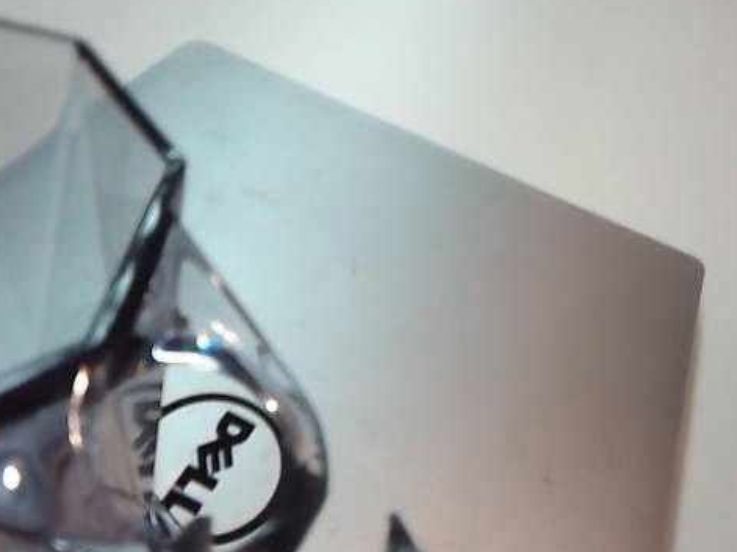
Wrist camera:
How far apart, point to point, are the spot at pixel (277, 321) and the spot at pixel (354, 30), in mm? 217
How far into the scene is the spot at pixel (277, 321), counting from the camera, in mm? 214
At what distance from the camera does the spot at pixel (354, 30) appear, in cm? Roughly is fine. 38
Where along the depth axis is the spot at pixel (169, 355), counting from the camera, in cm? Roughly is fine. 20
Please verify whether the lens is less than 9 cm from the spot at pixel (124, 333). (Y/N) N
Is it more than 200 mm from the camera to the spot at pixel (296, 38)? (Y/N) Y
